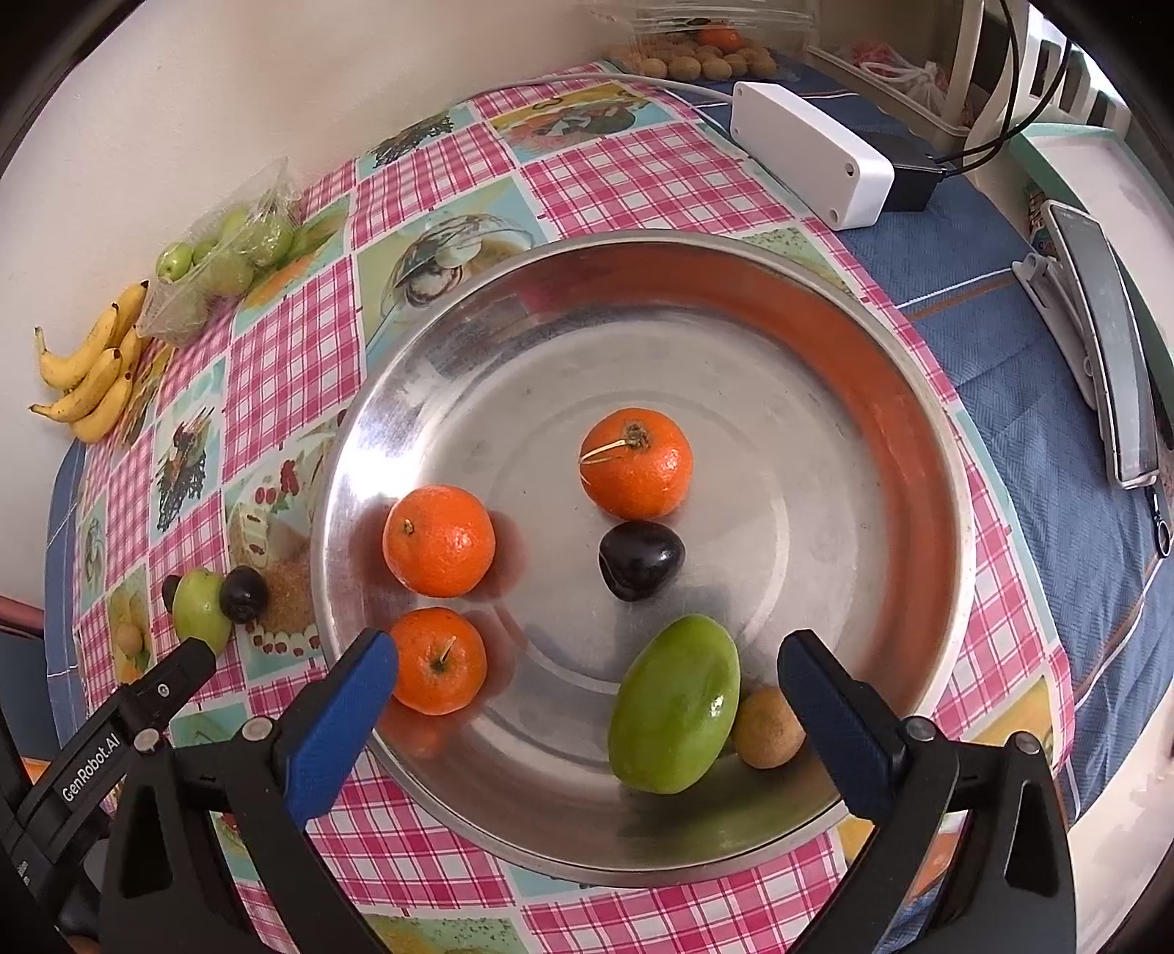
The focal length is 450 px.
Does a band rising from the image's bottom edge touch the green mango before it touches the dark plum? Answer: Yes.
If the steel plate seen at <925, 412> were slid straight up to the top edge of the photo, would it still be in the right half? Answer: Yes.
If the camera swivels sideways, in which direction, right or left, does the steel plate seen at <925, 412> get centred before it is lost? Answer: Right.
